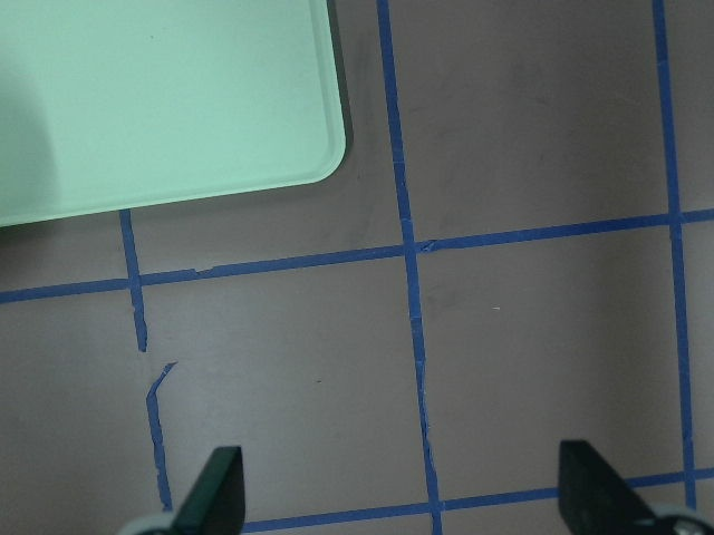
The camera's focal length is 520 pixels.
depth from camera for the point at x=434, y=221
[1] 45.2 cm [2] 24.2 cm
[1] 45.2 cm
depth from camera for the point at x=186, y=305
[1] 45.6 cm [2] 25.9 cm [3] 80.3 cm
[1] 45.6 cm
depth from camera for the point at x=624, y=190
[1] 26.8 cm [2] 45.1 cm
[2] 45.1 cm
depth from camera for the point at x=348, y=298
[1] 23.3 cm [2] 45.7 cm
[2] 45.7 cm
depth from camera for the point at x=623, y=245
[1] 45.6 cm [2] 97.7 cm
[1] 45.6 cm
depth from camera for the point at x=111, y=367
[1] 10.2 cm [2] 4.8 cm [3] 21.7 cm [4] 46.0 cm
[4] 46.0 cm
